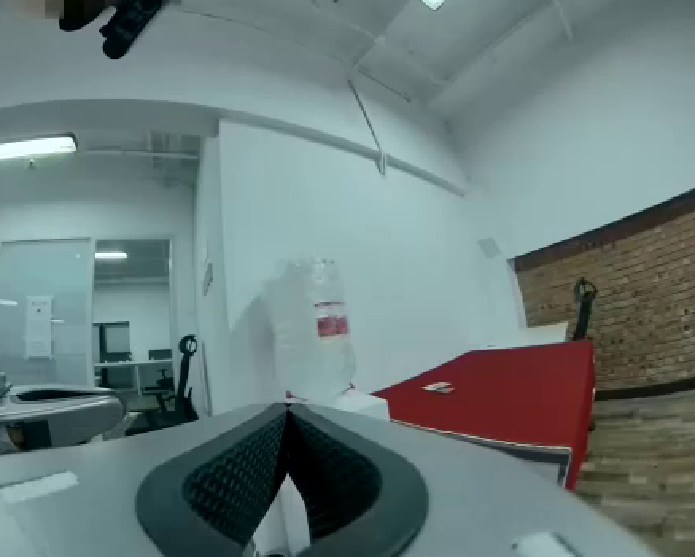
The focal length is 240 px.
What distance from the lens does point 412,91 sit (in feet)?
6.477

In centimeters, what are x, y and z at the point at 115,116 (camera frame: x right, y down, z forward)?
(-94.4, -71.8, 60.6)

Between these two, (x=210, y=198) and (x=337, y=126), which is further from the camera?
(x=337, y=126)

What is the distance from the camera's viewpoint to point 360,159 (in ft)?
4.564

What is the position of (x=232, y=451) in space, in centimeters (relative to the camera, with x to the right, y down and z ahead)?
(-3.3, 5.5, 6.0)

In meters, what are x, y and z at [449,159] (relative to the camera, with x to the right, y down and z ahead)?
(1.004, -1.110, 2.171)

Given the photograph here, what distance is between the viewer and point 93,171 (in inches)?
58.83

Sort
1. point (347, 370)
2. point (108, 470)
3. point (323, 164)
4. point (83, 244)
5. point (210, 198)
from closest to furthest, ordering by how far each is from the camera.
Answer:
point (108, 470)
point (347, 370)
point (210, 198)
point (323, 164)
point (83, 244)

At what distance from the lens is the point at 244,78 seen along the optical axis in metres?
0.953

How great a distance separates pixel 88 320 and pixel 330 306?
2659 millimetres

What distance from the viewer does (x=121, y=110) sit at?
1.967 feet

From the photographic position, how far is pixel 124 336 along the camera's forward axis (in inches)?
70.62

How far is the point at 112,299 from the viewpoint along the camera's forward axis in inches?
69.85

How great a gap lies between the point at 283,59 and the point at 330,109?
18.59 inches

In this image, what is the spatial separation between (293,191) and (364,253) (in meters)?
0.466

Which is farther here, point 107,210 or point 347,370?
point 107,210

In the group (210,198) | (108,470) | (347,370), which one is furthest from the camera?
(210,198)

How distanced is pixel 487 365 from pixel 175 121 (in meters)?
1.909

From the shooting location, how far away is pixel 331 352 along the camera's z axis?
680mm

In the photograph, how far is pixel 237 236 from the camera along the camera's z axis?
82.5 cm

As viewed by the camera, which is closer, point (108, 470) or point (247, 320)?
point (108, 470)

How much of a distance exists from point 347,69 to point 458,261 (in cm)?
173.1

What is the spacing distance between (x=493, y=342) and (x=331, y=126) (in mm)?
2157
